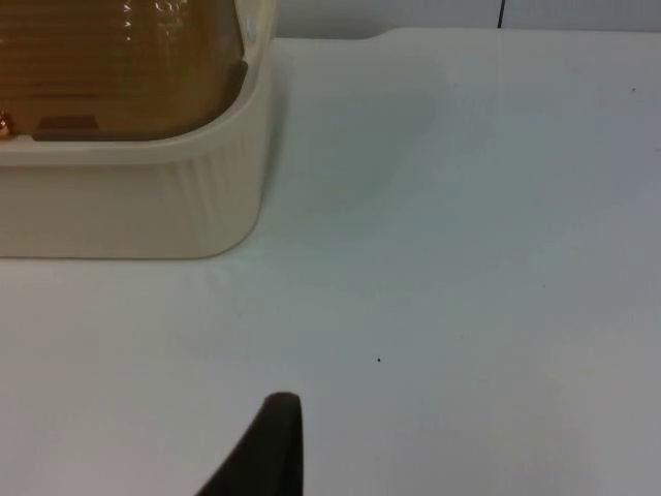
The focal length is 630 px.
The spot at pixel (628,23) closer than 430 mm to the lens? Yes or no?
no
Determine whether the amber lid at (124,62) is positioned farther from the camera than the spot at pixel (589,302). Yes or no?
no
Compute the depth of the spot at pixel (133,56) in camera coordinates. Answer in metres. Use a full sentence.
The estimated depth of the spot at pixel (133,56) from the camera is 0.383 m.
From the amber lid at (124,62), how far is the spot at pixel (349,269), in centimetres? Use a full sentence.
The amber lid at (124,62) and the spot at pixel (349,269) sit about 22.5 cm from each other.
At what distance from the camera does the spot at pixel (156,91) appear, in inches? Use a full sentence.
Relative to the camera, the spot at pixel (156,91) sits at a depth of 15.5 in.
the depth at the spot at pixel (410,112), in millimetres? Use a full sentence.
The estimated depth of the spot at pixel (410,112) from the camera is 641 mm.
